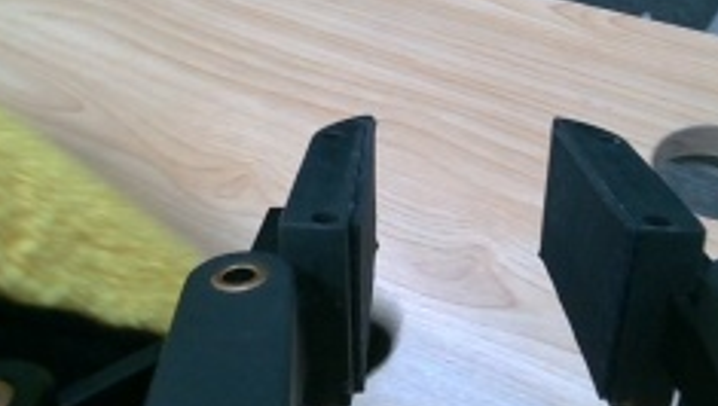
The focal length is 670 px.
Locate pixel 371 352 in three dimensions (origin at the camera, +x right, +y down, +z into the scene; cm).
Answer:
(0.5, 4.8, 22.1)

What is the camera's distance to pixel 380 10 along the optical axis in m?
0.35

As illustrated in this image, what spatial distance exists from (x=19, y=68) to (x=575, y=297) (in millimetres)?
355

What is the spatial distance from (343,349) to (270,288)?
0.60 inches

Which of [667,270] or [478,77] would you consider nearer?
[667,270]

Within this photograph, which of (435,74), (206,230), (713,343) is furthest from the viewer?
(435,74)

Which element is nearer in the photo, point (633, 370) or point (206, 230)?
point (633, 370)

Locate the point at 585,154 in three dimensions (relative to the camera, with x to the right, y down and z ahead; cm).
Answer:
(3.2, -0.7, 9.0)

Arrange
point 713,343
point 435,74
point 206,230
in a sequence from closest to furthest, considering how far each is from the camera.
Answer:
point 713,343, point 206,230, point 435,74

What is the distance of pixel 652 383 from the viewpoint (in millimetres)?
79

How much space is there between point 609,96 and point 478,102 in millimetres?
57

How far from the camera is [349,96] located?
12.04 inches

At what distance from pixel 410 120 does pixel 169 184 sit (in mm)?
106

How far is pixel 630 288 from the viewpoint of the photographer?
74mm

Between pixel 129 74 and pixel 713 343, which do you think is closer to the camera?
pixel 713 343

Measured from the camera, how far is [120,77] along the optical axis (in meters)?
0.34

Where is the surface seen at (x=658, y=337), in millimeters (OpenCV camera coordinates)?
(35, 16, 76)

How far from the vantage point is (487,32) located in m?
0.32

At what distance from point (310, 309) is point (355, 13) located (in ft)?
0.96

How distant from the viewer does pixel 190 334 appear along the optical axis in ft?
0.21

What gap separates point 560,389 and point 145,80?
0.809 ft

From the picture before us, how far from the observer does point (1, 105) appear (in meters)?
0.34

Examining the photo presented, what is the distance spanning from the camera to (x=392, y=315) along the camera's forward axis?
0.750ft
